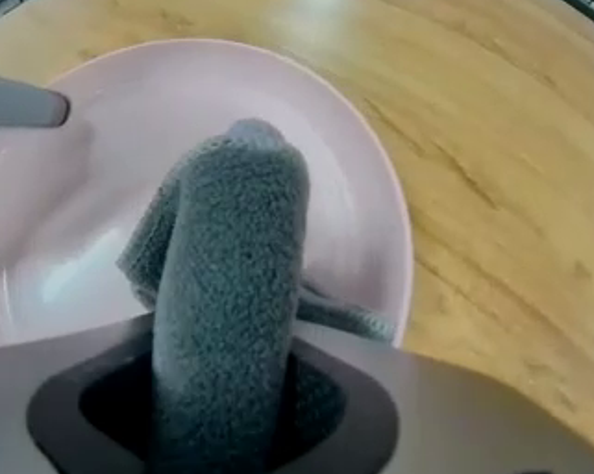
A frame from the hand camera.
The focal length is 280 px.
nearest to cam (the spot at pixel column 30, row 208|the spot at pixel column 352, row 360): The spot at pixel column 352, row 360
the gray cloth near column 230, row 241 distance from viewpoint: 67 millimeters
